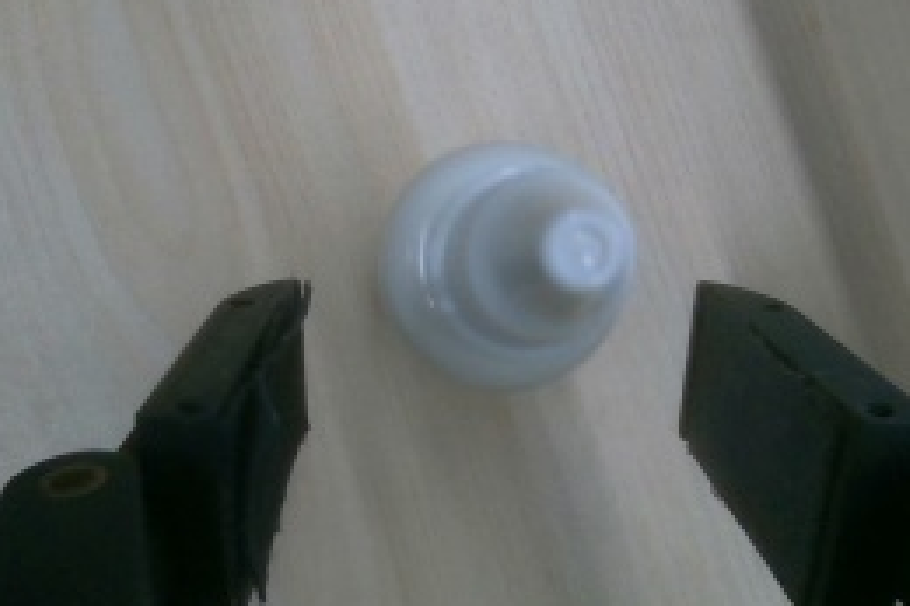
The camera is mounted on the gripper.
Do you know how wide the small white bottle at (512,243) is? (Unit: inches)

1.8 in.

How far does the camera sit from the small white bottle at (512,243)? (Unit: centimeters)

14.2 cm.

